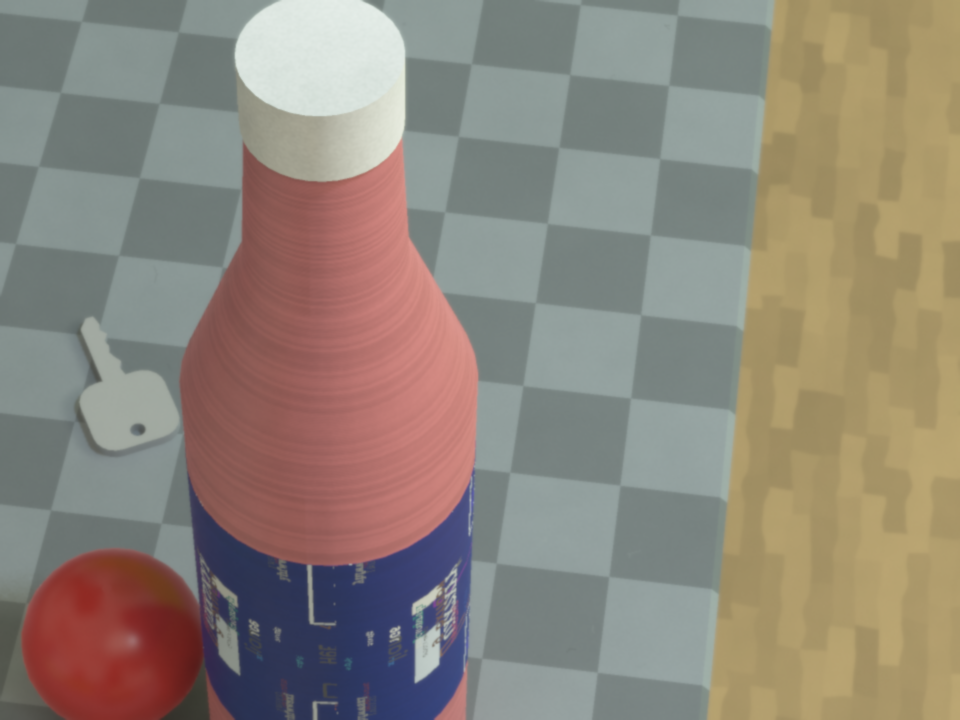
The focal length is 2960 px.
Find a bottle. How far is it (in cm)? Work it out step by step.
Position in the image: (329, 401)
Opposite edges: (182, 360), (475, 360)
Apparent span = 475 - 182 = 293 px
True span ~ 5.8 cm
Depth = focal length * true span / apparent span = 2960 * 5.8 / 293 = 58.6 cm
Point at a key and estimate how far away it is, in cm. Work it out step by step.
Position in the image: (124, 402)
Opposite edges: (80, 399), (149, 371)
Apparent span = sqrt((149 - 80)**2 + (399 - 371)**2) = 74 px
True span ~ 1.9 cm
Depth = focal length * true span / apparent span = 2960 * 1.9 / 74 = 76.0 cm
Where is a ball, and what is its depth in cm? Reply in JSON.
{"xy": [113, 637], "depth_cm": 67.3}
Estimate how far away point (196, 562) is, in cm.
63.3
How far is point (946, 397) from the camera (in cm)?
154.6
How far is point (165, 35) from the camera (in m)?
0.84
